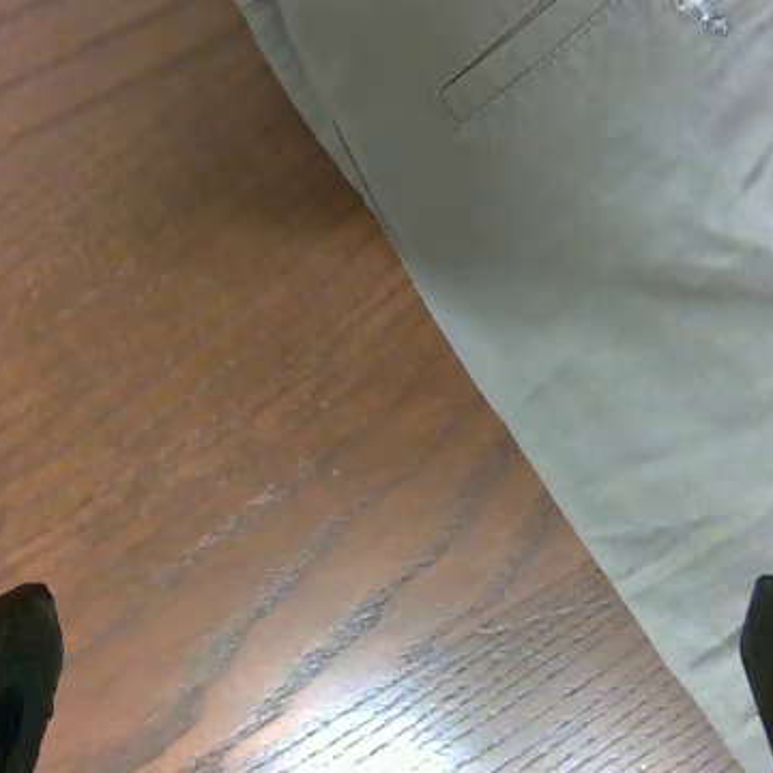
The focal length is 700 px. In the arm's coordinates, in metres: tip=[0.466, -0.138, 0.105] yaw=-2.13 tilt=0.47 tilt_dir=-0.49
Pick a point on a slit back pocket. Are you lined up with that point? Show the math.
Slit back pocket: at (537, 46)
Spot straight below the gripper: (409, 518)
Error right in the image ≈ 0.035 m
Error up in the image ≈ 0.131 m
Image right, in the arm's axes = (cos(yaw), sin(yaw)) = (cos(-2.13), sin(-2.13)) = (-0.531, -0.848)
Image up, in the arm's axes = (-sin(yaw), cos(yaw)) = (0.848, -0.531)
Move = error right · image right + error up · image up = 0.035 · (-0.531, -0.848) + 0.131 · (0.848, -0.531) = (0.093, -0.099) m
Goal = tip + move = (0.466, -0.138) + (0.093, -0.099) = (0.559, -0.237) m
Distance to move = √(0.093² + (-0.099)²) = 0.136 m
Lined up (within 0.02 m)? 0.136 ≥ 0.02, so no
